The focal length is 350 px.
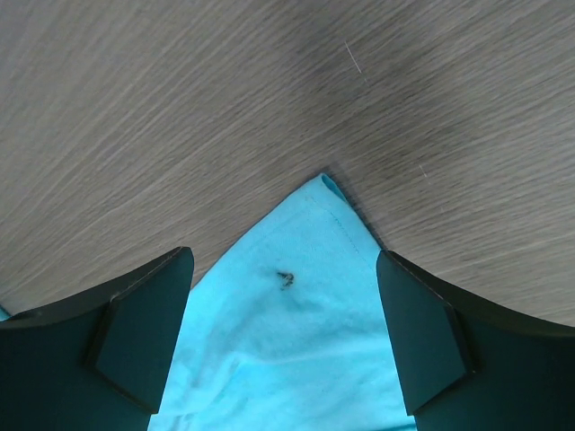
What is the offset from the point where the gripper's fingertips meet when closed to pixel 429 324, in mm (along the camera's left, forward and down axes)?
(-41, -54, 12)

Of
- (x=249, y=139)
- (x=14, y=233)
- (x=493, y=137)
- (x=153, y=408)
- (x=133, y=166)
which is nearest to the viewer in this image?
(x=153, y=408)

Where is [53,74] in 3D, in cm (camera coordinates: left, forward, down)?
(16.9, 24.9, -10.0)

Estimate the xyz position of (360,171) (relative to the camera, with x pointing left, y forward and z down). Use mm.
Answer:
(-38, 188, -23)

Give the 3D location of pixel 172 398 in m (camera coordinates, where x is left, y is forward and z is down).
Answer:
(0.108, 0.325, 0.171)

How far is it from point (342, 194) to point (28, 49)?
0.249m

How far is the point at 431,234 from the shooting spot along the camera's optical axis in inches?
7.26

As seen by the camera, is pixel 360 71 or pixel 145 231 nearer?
pixel 360 71

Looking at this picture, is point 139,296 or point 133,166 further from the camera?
point 133,166

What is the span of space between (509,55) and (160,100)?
190 mm

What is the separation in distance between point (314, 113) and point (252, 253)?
0.323 feet

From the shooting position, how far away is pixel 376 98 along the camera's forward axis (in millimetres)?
173

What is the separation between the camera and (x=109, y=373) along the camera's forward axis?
8.3 centimetres

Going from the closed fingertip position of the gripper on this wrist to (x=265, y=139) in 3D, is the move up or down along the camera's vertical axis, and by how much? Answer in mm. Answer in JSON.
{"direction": "up", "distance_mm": 61}

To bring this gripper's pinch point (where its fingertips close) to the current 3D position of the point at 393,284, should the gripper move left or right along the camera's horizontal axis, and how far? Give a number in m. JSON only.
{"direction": "right", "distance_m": 0.041}

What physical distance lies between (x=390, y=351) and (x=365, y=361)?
19 millimetres

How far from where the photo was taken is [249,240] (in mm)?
229

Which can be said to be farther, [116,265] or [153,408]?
[116,265]

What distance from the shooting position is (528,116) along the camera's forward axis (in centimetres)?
15.2

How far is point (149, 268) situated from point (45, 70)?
0.735 ft

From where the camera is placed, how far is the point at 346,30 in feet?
0.551

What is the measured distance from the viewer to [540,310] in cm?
17.6

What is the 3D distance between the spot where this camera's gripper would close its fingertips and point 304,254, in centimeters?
6.8

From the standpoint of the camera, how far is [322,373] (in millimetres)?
243

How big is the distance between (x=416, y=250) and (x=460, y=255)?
2.2 cm

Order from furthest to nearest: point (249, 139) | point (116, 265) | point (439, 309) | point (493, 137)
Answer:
point (116, 265)
point (249, 139)
point (493, 137)
point (439, 309)

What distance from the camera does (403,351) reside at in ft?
0.379
